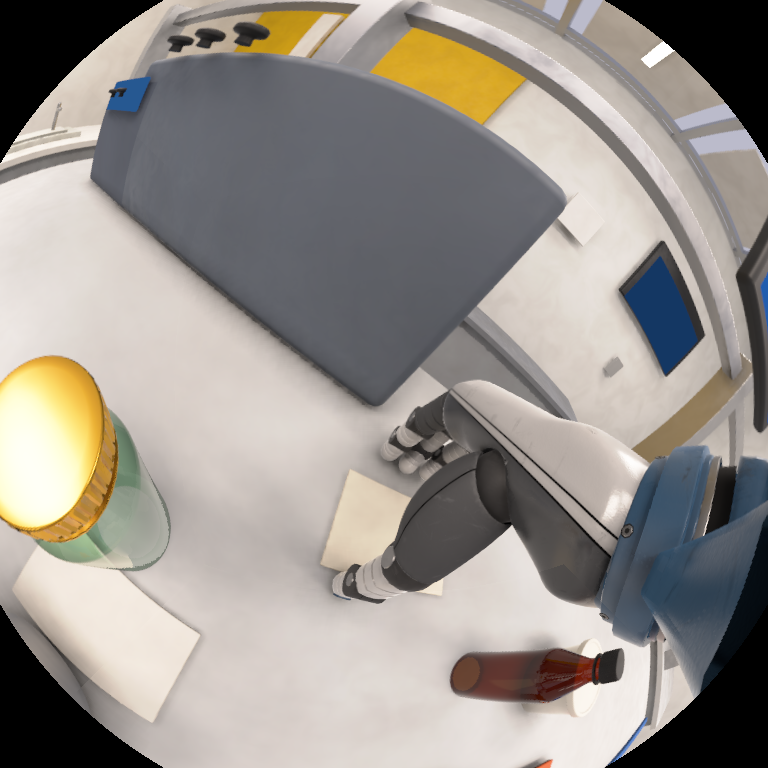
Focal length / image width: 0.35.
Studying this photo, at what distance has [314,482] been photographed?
0.702 feet

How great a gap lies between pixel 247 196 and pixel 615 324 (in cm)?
342.9

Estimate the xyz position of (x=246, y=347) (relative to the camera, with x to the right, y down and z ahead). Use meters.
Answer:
(-0.148, -0.039, 0.260)

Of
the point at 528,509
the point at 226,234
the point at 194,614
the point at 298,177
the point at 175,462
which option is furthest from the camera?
the point at 226,234

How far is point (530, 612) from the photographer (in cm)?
22.3

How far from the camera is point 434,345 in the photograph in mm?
244

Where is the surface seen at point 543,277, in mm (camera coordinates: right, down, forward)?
(1633, -1091, 2245)

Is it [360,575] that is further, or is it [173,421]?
[173,421]

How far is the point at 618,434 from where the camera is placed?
2.813m

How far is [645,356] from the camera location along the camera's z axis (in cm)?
216.8

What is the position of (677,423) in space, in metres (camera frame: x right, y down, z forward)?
(0.617, 0.083, 0.309)

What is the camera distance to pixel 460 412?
139mm

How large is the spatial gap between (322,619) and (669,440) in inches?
26.07

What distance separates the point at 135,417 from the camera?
14.6 cm

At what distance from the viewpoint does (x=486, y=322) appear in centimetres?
184.8

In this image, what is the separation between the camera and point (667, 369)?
6.560 feet

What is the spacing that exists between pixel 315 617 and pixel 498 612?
216 millimetres

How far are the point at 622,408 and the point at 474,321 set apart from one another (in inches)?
115.79

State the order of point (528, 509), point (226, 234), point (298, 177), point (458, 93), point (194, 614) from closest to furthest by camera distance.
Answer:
point (528, 509)
point (194, 614)
point (298, 177)
point (226, 234)
point (458, 93)

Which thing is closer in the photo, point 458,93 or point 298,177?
point 298,177

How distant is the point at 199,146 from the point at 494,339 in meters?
1.774

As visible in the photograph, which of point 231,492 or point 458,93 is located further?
point 458,93

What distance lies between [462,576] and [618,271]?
10.623 ft
